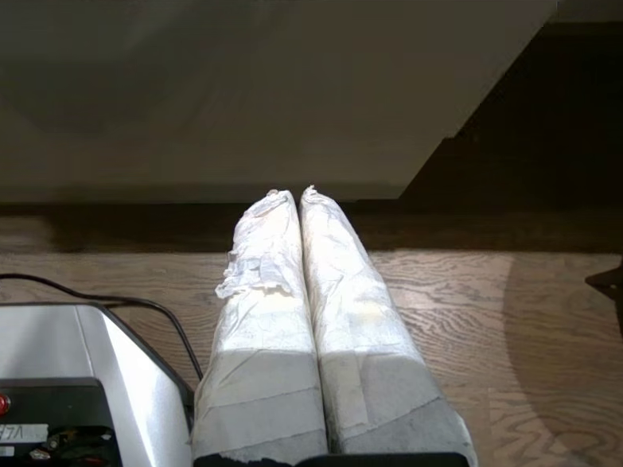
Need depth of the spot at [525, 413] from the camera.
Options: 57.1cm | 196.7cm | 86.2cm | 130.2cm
86.2cm
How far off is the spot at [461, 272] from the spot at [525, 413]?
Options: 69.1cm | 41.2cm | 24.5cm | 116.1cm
24.5cm
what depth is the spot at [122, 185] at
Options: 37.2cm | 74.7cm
74.7cm
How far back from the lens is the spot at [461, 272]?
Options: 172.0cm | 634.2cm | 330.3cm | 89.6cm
89.6cm
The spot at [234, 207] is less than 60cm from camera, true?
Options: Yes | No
No
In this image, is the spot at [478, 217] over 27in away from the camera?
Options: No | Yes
Yes
